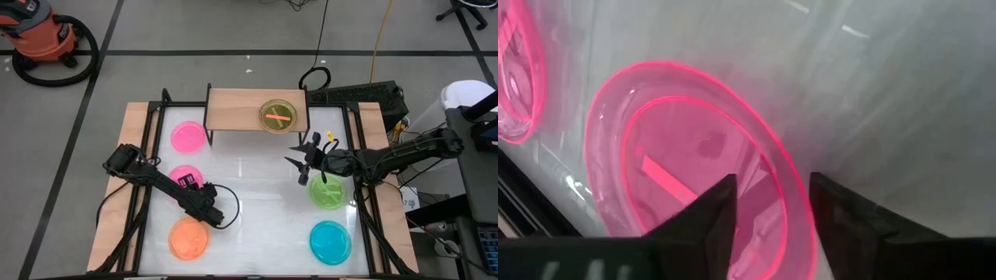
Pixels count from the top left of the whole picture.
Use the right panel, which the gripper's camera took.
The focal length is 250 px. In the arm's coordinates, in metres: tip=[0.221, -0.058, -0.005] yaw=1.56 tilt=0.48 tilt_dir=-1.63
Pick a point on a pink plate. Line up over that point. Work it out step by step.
Pink plate: at (677, 155)
Where the gripper would land: (780, 176)
Gap right in the image ≈ -0.065 m
Gap up in the image ≈ -0.002 m
Image right, in the arm's axes = (cos(yaw), sin(yaw)) = (cos(1.56), sin(1.56)) = (0.011, 1.000)
Image up, in the arm's axes = (-sin(yaw), cos(yaw)) = (-1.000, 0.011)
Move = gap right × image right + gap up × image up = -0.065 × (0.011, 1.000) + (-0.002) × (-1.000, 0.011) = (0.001, -0.065) m
Target = tip + move = (0.221, -0.058) + (0.001, -0.065) = (0.222, -0.123) m
Distance to move = √(0.001² + (-0.065)²) = 0.065 m
Already lined up (within 0.02 m)? 0.065 ≥ 0.02, so no
